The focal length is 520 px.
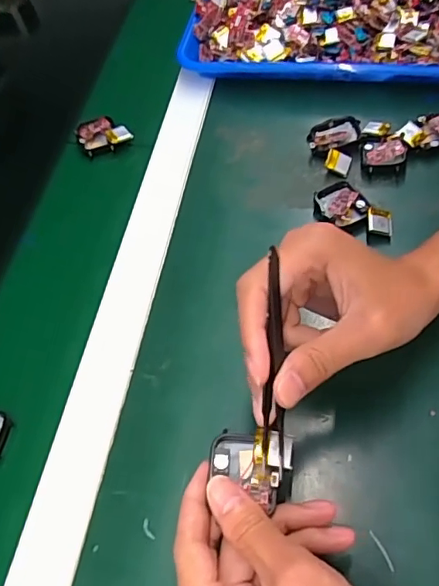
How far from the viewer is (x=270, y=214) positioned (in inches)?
17.14

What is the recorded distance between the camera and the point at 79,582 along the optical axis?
1.043 ft

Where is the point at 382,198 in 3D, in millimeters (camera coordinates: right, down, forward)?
(138, -80, 431)

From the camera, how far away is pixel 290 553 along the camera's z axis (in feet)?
0.778

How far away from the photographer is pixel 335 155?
44.4 centimetres

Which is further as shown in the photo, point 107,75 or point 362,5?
point 107,75

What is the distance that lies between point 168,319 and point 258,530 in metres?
0.180

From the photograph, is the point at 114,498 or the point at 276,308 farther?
the point at 114,498

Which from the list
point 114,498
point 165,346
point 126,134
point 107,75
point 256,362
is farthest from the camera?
point 107,75

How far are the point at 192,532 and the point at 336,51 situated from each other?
0.458m

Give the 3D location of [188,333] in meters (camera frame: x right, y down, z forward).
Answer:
(-0.022, 0.029, 0.390)

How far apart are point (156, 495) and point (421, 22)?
50.4cm

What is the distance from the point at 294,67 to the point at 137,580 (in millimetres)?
446

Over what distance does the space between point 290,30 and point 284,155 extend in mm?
144

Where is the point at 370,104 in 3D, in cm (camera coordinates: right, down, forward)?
(14.7, -18.3, 49.2)

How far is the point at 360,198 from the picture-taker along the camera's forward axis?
1.378 feet

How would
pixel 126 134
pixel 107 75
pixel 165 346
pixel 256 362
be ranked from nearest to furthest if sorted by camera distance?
1. pixel 256 362
2. pixel 165 346
3. pixel 126 134
4. pixel 107 75

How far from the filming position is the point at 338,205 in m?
0.415

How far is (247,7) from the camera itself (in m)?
0.532

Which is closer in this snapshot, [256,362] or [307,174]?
[256,362]

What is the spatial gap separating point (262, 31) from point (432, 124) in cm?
19.7

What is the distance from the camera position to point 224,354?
0.380 metres

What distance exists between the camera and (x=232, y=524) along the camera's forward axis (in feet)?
0.865
